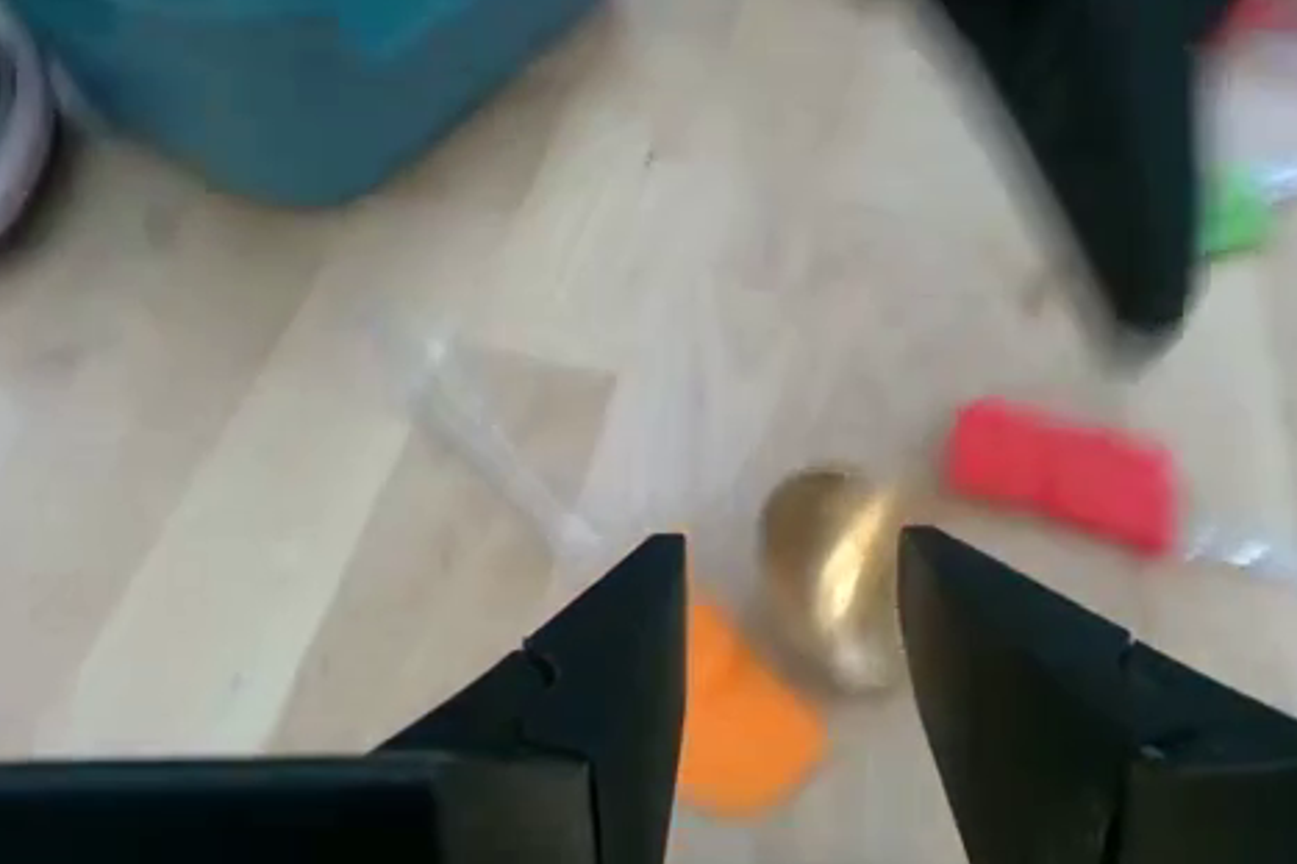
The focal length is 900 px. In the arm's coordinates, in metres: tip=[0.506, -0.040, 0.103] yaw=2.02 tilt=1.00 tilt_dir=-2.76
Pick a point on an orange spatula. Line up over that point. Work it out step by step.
Orange spatula: at (737, 712)
Where the gripper would land: (703, 787)
Error right in the picture ≈ 0.008 m
Error up in the picture ≈ 0.016 m
Picture right, in the arm's axes = (cos(yaw), sin(yaw)) = (cos(2.02), sin(2.02)) = (-0.434, 0.901)
Picture up, in the arm's axes = (-sin(yaw), cos(yaw)) = (-0.901, -0.434)
Move = error right × picture right + error up × picture up = 0.008 × (-0.434, 0.901) + 0.016 × (-0.901, -0.434) = (-0.018, 0.000) m
Goal = tip + move = (0.506, -0.040) + (-0.018, 0.000) = (0.488, -0.040) m
Distance to move = √((-0.018)² + 0.000²) = 0.018 m
Lined up before the move (within 0.02 m)? 0.018 < 0.02, so yes
